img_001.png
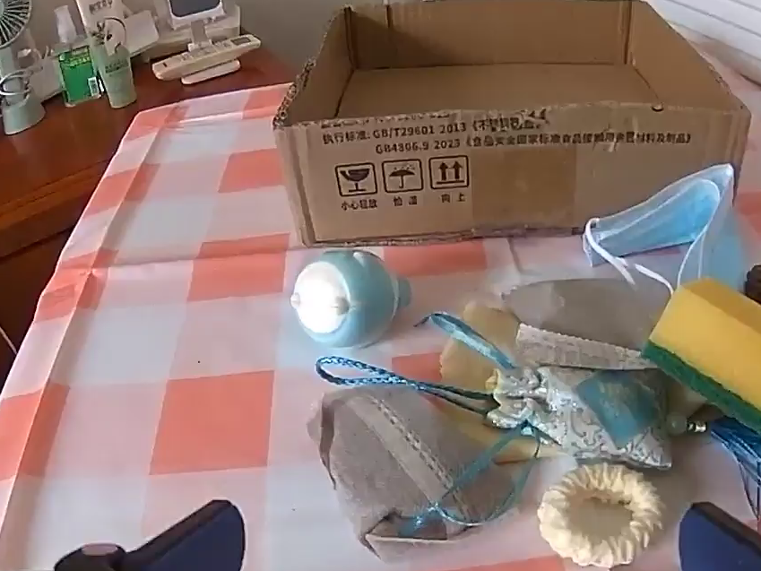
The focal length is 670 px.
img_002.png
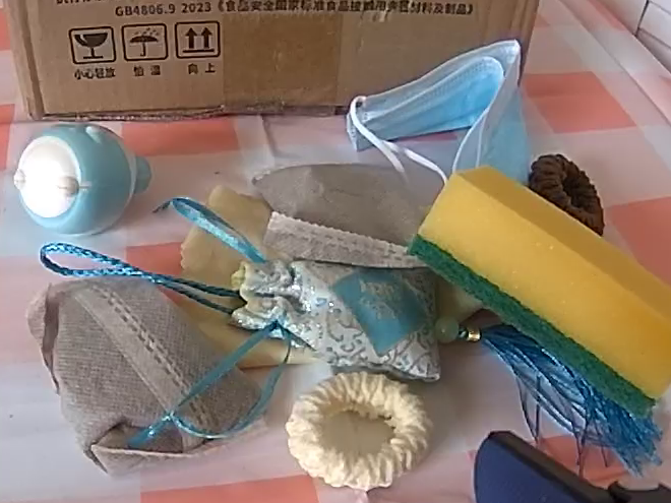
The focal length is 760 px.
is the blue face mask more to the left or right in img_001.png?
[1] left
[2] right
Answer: 2
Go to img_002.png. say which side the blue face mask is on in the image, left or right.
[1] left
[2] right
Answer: 2
